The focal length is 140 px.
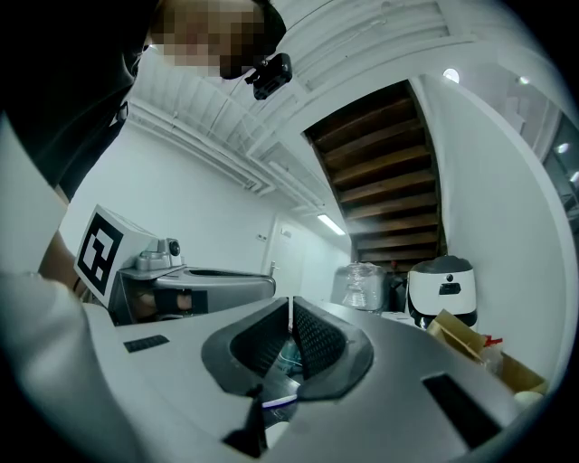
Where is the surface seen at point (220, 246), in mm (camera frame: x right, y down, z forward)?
(-1015, 235, 1828)

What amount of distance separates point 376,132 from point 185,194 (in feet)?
7.95

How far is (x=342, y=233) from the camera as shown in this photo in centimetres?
337.5

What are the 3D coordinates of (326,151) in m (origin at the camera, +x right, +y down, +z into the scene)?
(0.429, -0.958, 1.499)

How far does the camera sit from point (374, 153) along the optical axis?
4.008 feet

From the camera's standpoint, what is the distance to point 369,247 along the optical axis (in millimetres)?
1844

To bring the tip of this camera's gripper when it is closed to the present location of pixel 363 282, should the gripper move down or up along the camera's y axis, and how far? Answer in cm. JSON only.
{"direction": "down", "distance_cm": 40.0}

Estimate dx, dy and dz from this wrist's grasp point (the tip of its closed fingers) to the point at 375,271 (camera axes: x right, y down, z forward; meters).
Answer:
(0.753, 0.313, 0.952)

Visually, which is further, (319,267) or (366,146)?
(319,267)

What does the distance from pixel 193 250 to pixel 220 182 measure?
43.16 inches

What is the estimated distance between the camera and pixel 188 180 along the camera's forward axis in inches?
62.58

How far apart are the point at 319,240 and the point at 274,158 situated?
2.34 m

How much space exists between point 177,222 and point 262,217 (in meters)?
1.35

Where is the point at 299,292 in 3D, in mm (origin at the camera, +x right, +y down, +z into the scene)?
(194, 1342, 2774)

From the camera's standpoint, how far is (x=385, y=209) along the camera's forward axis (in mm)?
1440

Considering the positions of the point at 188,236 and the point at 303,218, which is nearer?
the point at 188,236

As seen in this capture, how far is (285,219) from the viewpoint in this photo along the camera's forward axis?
2.78m

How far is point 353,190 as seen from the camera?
1595mm

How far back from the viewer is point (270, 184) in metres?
2.06

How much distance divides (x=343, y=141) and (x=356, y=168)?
34.6 centimetres

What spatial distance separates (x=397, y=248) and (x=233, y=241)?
2.44 meters

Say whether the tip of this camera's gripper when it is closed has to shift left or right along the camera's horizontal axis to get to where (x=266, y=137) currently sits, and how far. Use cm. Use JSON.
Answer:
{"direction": "left", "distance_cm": 26.6}

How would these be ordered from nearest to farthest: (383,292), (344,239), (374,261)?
1. (383,292)
2. (374,261)
3. (344,239)

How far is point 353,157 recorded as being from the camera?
1.35m

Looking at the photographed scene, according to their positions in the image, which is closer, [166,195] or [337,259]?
[166,195]

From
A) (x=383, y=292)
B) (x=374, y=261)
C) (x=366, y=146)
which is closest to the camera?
(x=383, y=292)

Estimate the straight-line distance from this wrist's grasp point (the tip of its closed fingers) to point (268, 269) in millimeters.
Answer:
2336
